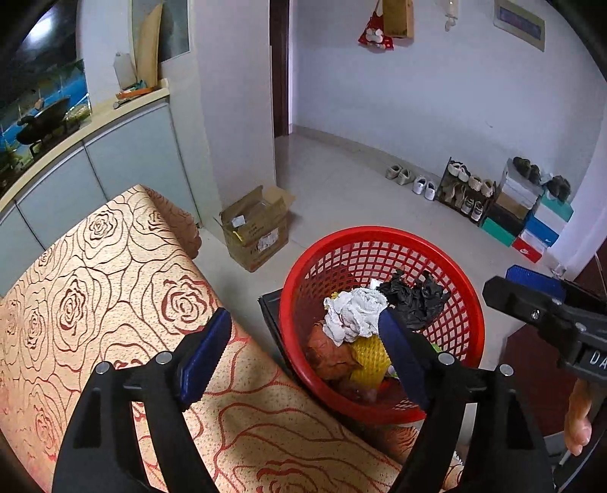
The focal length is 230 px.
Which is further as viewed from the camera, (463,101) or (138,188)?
(463,101)

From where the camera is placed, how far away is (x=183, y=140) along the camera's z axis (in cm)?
78.8

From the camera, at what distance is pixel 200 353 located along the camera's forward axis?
0.076 meters

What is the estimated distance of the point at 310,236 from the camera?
47.01 inches

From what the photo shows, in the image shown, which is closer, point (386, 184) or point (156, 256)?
point (156, 256)

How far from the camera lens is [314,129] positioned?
2021 mm

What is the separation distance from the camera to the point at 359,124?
1.712 m

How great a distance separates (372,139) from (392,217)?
2.769 ft

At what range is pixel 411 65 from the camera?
110.1 centimetres

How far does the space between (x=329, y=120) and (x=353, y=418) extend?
85.69 inches

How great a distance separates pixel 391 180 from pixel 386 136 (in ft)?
1.338

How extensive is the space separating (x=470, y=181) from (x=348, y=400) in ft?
5.282

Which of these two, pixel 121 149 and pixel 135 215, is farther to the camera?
pixel 121 149

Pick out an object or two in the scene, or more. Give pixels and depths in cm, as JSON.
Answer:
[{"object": "rose-patterned bench", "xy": [114, 296], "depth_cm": 18.2}, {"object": "brownish wad", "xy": [330, 355], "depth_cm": 22.4}]

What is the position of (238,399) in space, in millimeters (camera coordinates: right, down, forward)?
(-46, 104, 137)

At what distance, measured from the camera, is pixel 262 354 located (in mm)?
163

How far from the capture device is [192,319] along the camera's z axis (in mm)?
176

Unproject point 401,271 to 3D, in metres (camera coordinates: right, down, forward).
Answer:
(0.108, 0.022, 0.243)
